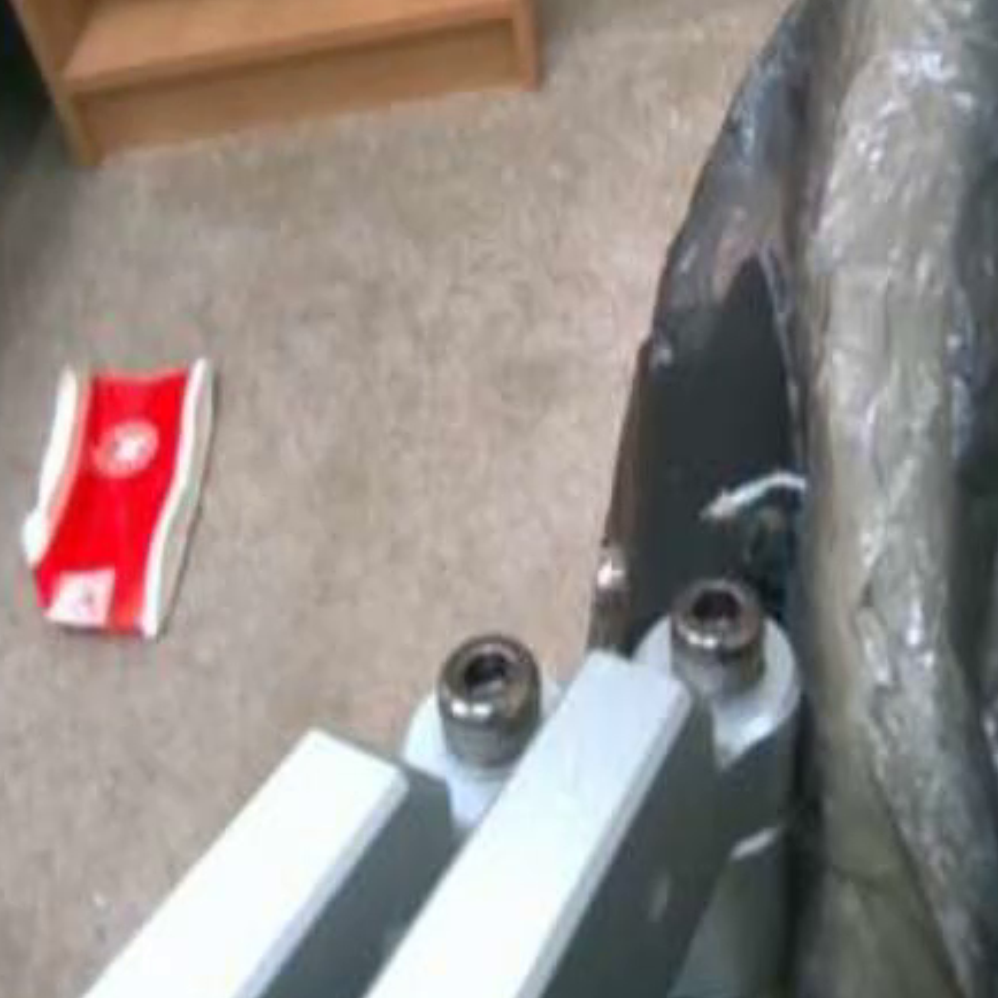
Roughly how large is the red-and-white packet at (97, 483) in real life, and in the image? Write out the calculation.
Actual size ≈ 10.5 cm
Edges: (42, 470), (196, 508)
Size in pixels = √((196 − 42)² + (508 − 470)²) = 159 px
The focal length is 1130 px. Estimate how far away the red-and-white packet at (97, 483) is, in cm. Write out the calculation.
Distance from the camera = focal length × actual size ÷ size in pixels = 1130 × 10.5 ÷ 159 = 74.6 cm
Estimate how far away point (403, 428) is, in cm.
73.8
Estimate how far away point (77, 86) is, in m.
0.91
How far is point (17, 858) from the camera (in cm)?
59.3
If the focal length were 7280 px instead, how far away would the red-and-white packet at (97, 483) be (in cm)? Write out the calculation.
Distance from the camera = focal length × actual size ÷ size in pixels = 7280 × 10.5 ÷ 159 = 480.8 cm
